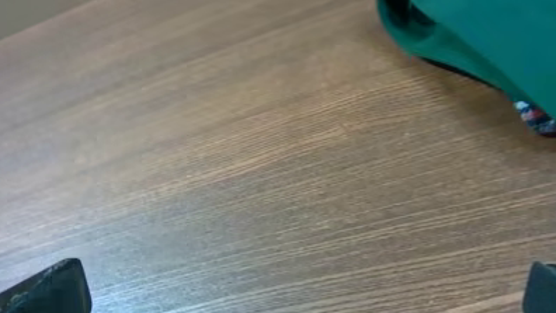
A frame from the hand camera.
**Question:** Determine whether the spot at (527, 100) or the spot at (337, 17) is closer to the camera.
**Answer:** the spot at (527, 100)

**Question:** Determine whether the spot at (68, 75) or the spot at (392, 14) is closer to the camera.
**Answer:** the spot at (392, 14)

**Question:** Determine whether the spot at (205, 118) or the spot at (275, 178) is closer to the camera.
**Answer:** the spot at (275, 178)

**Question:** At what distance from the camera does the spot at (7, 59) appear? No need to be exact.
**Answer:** It's roughly 60 cm from the lens.

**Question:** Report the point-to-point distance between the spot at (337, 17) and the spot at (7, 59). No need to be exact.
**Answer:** It comes to 45 cm.

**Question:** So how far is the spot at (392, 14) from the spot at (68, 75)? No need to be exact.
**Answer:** My estimate is 36 cm.

